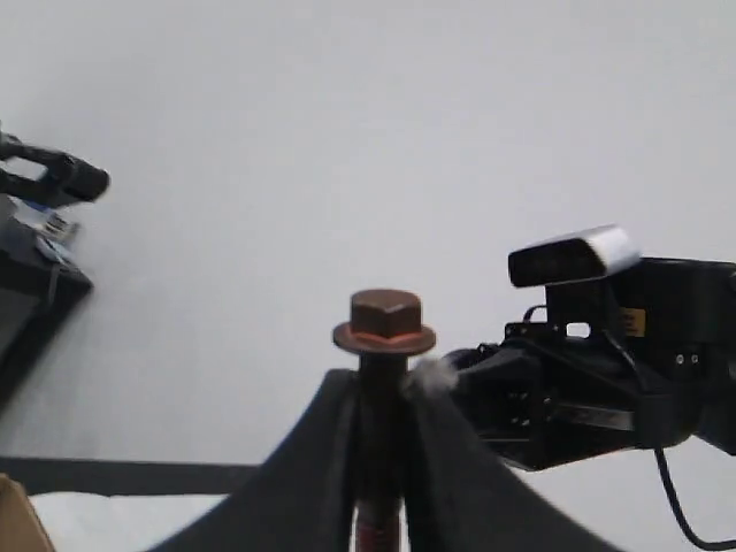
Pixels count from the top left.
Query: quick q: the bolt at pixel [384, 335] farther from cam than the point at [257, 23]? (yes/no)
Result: No
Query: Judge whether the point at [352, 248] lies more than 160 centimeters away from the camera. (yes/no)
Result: No
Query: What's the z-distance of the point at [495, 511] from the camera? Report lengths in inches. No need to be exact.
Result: About 3 inches
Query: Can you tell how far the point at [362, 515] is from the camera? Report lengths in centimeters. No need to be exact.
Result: About 11 centimeters
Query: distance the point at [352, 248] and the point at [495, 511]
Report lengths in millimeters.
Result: About 698 millimeters
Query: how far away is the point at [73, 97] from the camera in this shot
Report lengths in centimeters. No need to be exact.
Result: About 84 centimeters
